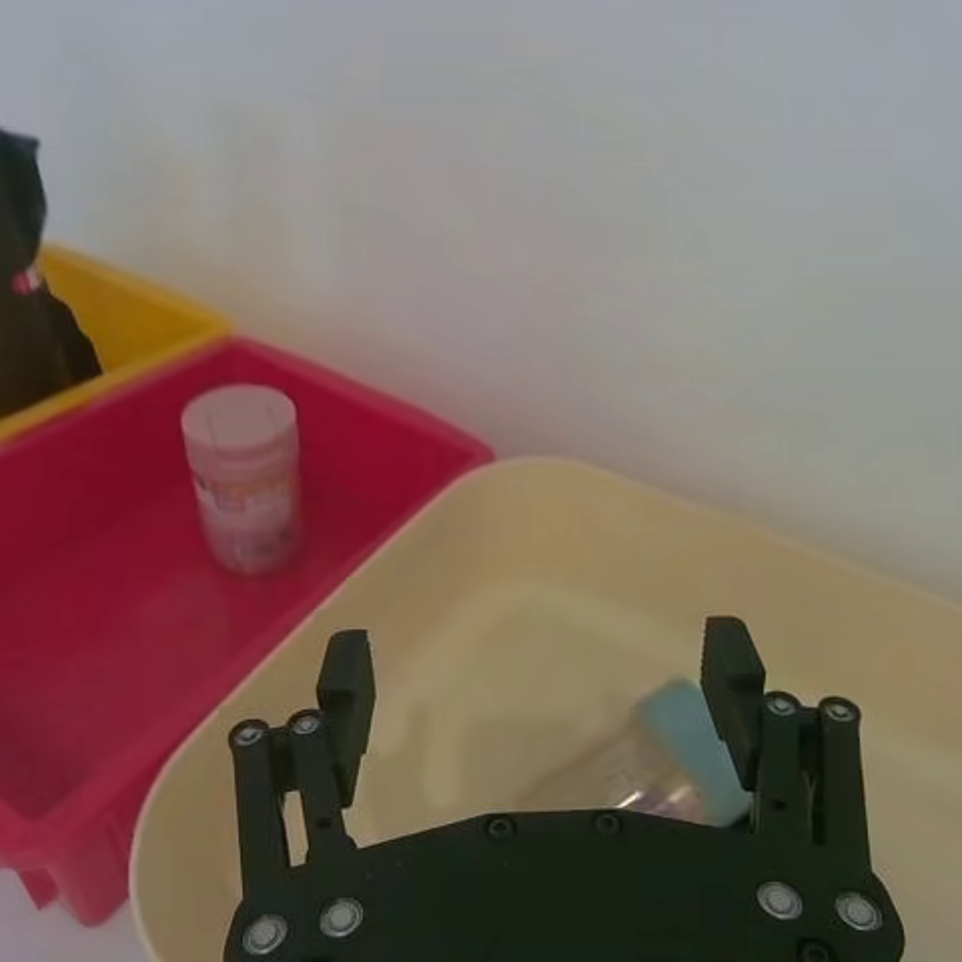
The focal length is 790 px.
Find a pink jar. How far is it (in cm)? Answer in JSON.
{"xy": [241, 425], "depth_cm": 34.1}
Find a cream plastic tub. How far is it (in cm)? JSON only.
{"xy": [550, 590], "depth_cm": 38.2}
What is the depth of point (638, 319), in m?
0.371
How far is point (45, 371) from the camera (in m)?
0.415
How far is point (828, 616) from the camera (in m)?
0.328
